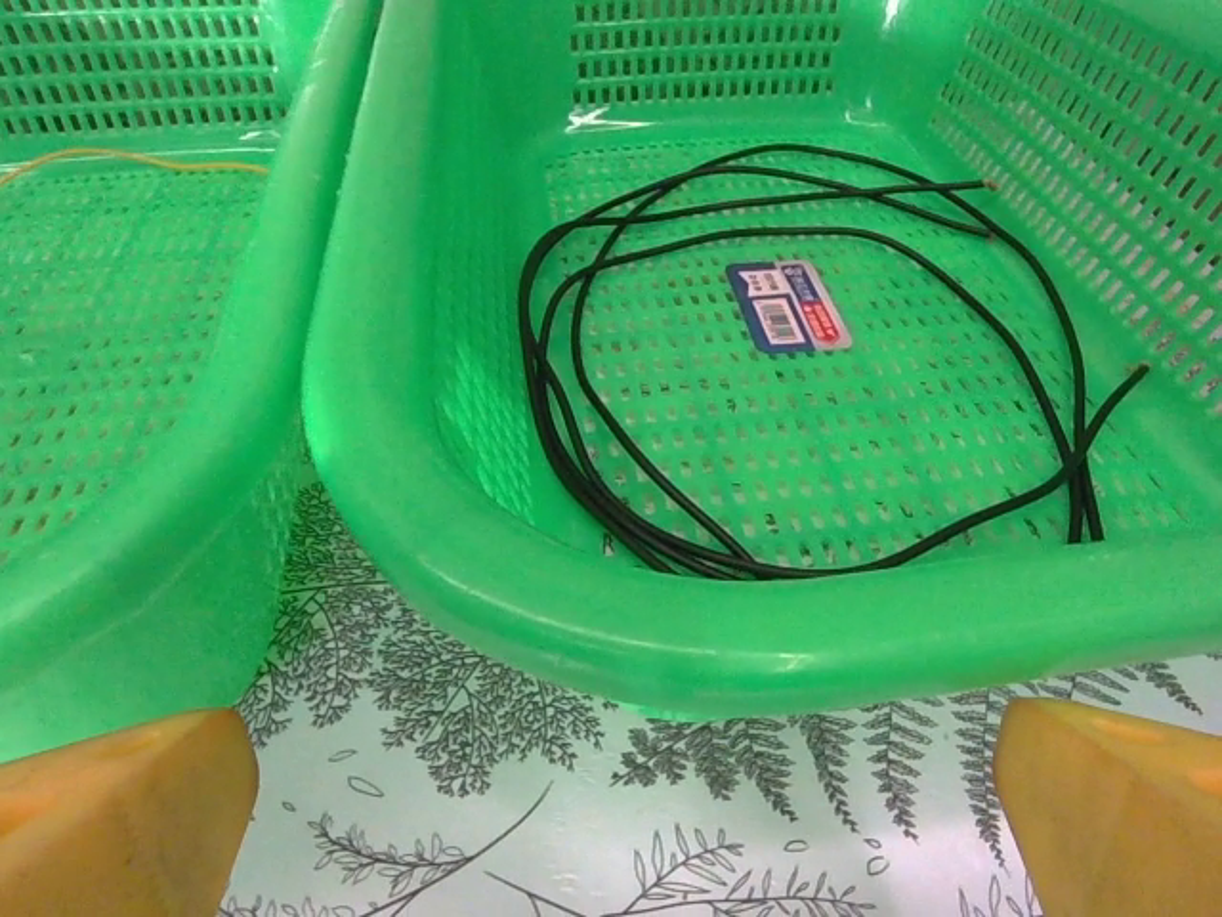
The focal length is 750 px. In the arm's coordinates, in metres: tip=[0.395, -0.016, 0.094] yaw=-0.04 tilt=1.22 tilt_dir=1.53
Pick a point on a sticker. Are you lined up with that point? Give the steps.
Sticker: at (787, 306)
Spot straight below the gripper: (626, 742)
Error right in the picture: about 0.062 m
Error up in the picture: about 0.190 m
Picture right, in the arm's axes = (cos(yaw), sin(yaw)) = (cos(-0.04), sin(-0.04)) = (0.999, -0.040)
Picture up, in the arm's axes = (-sin(yaw), cos(yaw)) = (0.040, 0.999)
Move = error right * picture right + error up * picture up = 0.062 * (0.999, -0.040) + 0.190 * (0.040, 0.999) = (0.070, 0.187) m
New position = tip + move = (0.395, -0.016) + (0.070, 0.187) = (0.465, 0.171) m
Distance to move = sqrt(0.070^2 + 0.187^2) = 0.200 m
Lined up (within 0.02 m)? 0.200 >= 0.02, so no
